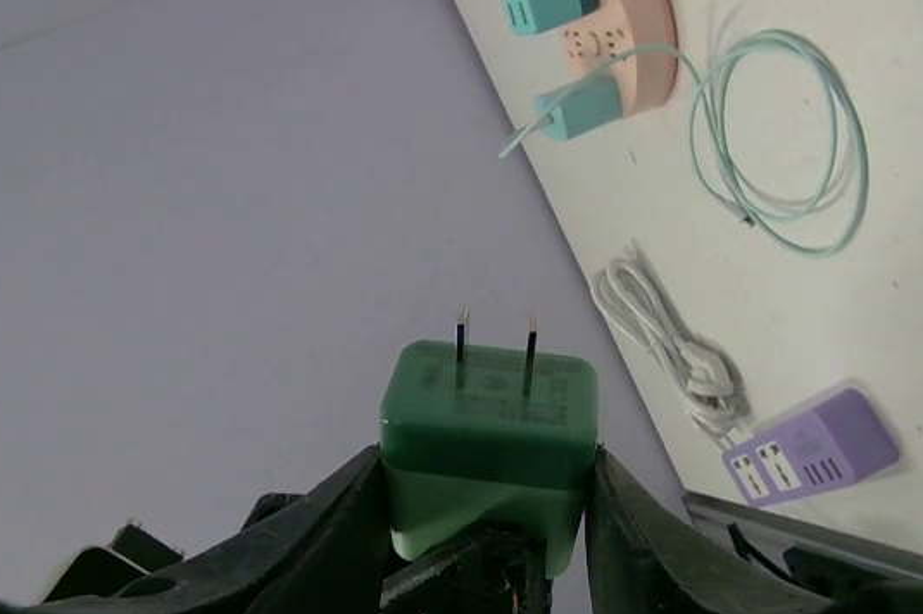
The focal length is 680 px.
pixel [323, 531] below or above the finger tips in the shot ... below
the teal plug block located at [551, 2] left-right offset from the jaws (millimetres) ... 25 to the right
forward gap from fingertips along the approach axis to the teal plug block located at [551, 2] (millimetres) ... 340
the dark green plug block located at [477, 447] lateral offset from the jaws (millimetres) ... 1 to the left
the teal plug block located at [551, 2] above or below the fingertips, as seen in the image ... above
